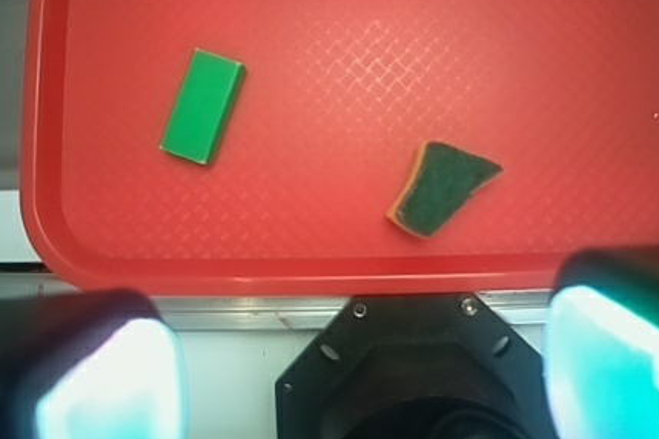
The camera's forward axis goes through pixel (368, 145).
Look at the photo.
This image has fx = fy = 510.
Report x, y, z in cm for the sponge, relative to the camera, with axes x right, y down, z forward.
[3.9, 2.3, 27.1]
